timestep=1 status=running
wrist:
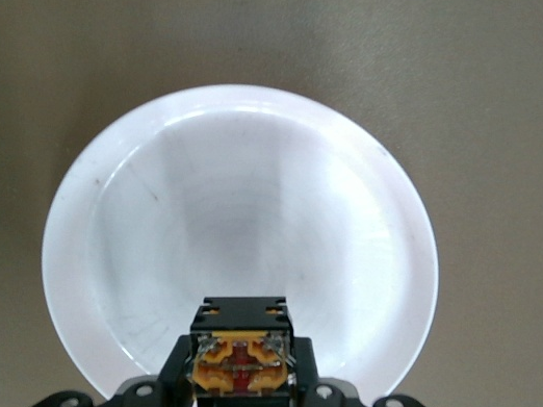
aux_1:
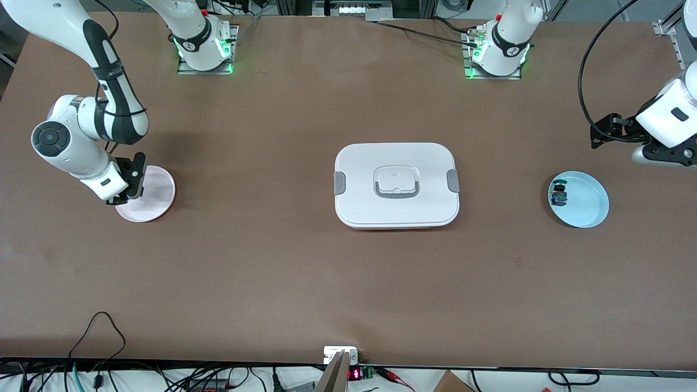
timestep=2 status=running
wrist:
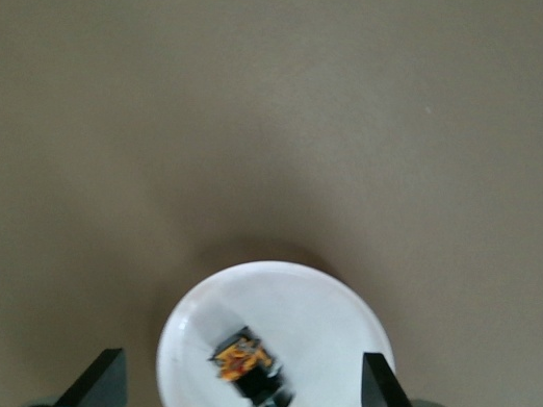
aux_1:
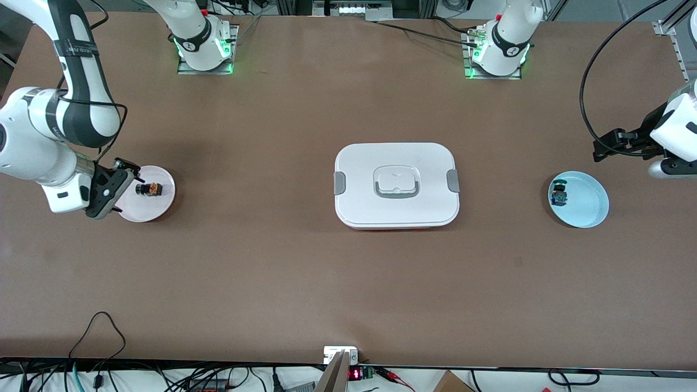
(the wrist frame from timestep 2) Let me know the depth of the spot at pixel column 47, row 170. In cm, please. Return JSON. {"estimate_cm": 32.9}
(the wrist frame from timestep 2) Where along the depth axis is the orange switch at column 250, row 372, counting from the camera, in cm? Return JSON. {"estimate_cm": 29.4}
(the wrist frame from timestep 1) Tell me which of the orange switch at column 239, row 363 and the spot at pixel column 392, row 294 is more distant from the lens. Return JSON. {"estimate": "spot at pixel column 392, row 294"}
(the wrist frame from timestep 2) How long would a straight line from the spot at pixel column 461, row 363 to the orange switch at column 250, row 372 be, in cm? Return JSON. {"estimate_cm": 16.6}
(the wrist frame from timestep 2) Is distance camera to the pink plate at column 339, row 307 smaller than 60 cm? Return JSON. {"estimate": true}
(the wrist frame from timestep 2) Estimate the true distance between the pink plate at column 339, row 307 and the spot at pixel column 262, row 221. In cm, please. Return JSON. {"estimate_cm": 9.0}
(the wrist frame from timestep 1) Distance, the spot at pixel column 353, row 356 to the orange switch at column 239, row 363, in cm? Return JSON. {"estimate_cm": 9.8}
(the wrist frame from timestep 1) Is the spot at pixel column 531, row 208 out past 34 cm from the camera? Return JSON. {"estimate": false}
